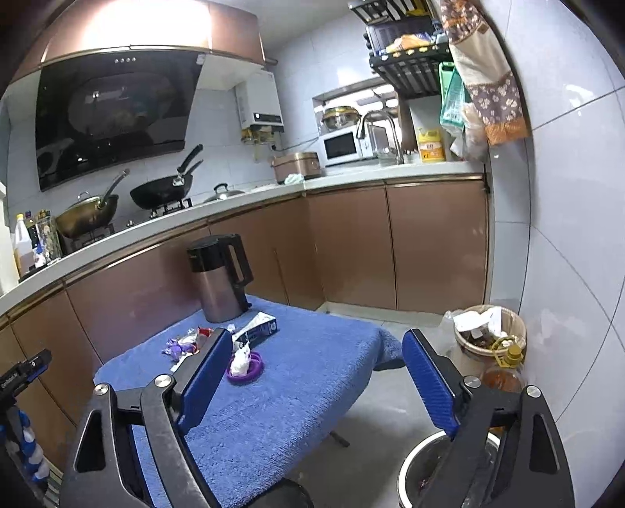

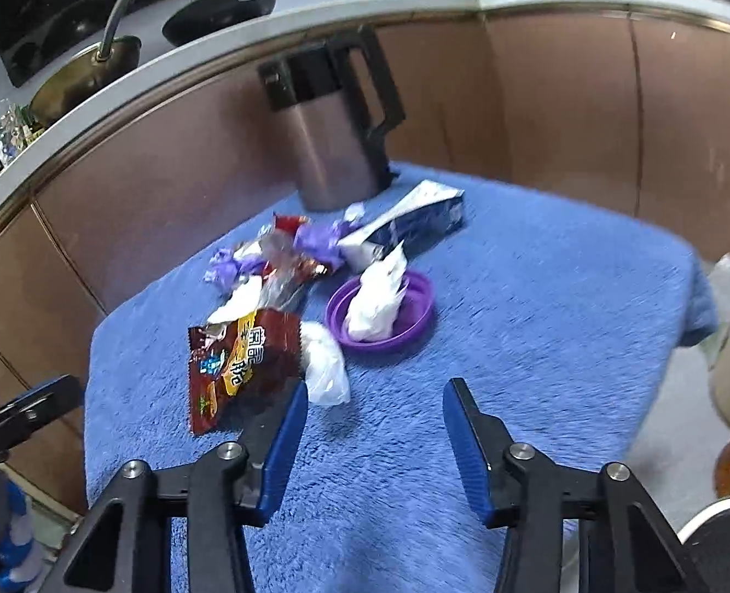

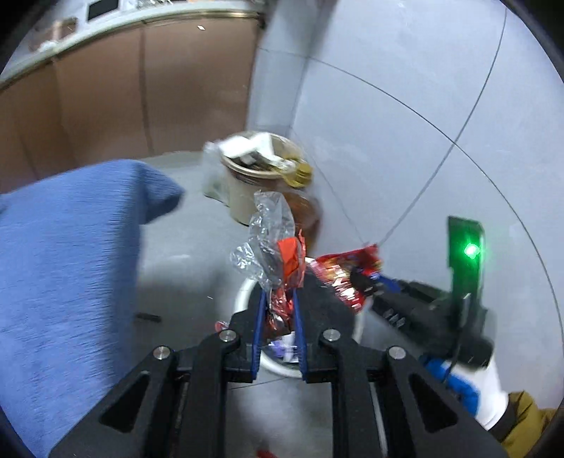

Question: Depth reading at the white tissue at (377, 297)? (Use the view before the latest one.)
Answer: 8.8 inches

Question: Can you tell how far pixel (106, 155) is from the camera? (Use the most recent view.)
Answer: 29.0 inches

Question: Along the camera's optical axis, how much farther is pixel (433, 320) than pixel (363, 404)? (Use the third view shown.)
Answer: 3.2 inches

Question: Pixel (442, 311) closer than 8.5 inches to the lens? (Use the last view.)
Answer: yes

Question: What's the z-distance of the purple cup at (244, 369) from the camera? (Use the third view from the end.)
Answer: 16.5 inches

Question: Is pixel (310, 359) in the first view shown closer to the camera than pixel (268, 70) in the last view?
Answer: yes

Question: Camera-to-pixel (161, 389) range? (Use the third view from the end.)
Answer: 2.4 inches

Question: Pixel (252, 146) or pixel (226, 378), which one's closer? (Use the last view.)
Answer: pixel (226, 378)

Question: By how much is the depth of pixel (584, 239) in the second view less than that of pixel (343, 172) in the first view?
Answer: 54.7 inches

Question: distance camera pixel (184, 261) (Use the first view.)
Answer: 28.9 inches

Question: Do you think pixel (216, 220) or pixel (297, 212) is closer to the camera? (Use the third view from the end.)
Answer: pixel (216, 220)

